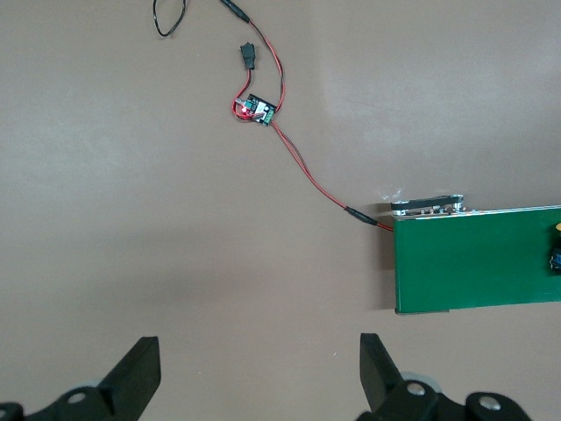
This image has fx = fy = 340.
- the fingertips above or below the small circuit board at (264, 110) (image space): Below.
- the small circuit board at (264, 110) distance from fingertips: 44.6cm.
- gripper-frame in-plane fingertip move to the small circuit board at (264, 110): Left by 2.1cm / up by 19.5cm.
